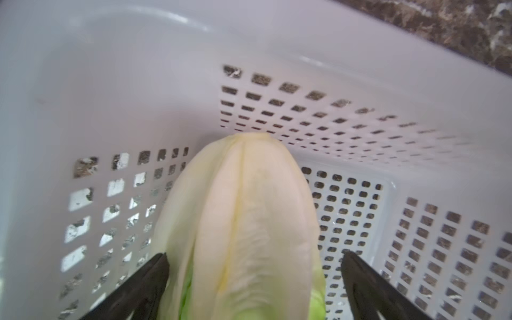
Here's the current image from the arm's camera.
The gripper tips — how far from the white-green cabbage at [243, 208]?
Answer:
The distance separating the white-green cabbage at [243, 208] from the fingertips is 3.1 cm.
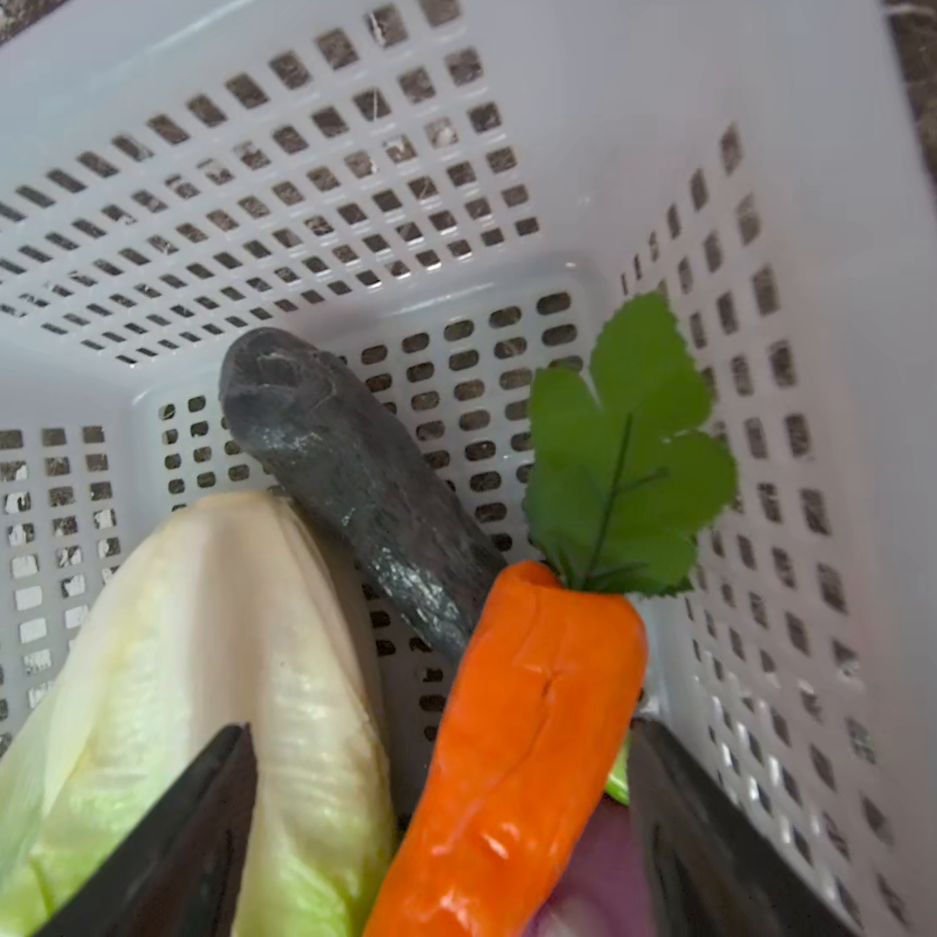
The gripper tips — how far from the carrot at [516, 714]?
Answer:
The distance separating the carrot at [516, 714] from the fingertips is 3.2 cm.
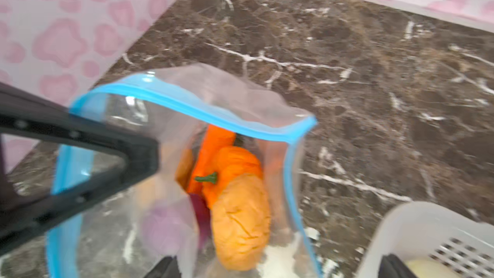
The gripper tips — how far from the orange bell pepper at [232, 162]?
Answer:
The distance separating the orange bell pepper at [232, 162] from the fingertips is 21.3 cm.
